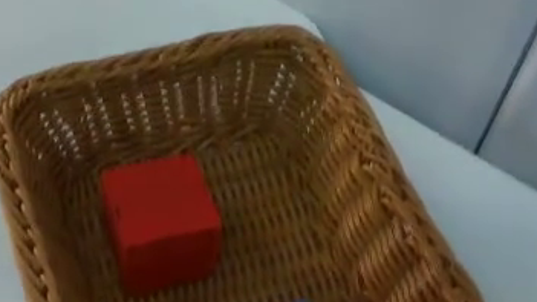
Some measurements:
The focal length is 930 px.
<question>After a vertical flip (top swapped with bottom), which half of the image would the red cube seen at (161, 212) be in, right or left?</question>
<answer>left</answer>
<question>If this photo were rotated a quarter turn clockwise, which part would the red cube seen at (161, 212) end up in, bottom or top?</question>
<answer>top</answer>
